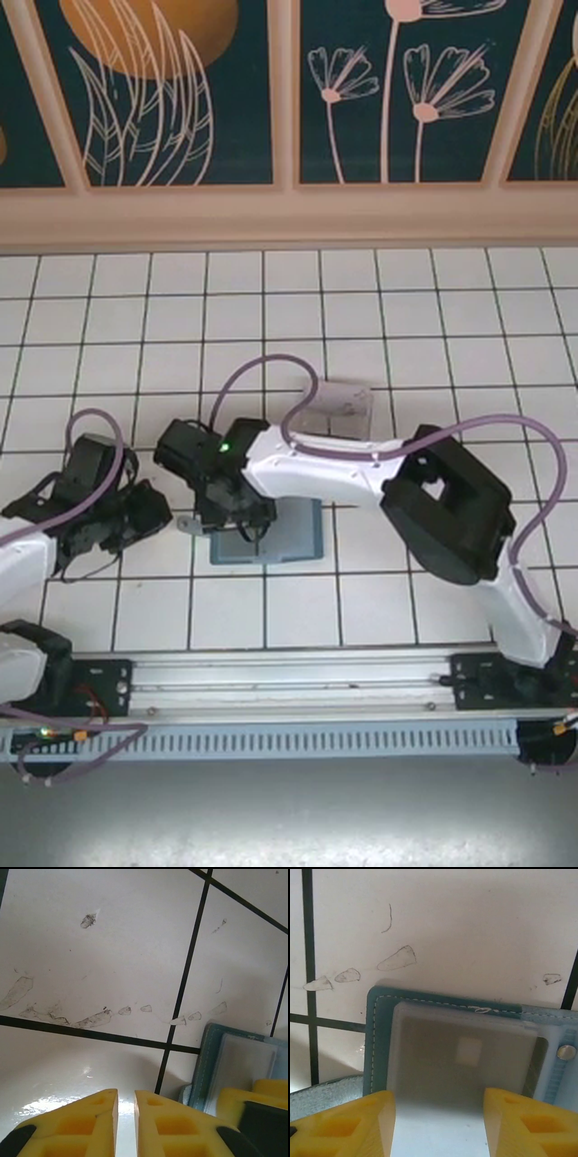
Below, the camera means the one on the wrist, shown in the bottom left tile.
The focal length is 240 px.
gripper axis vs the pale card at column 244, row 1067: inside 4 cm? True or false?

False.

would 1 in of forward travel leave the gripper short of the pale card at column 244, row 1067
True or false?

True.

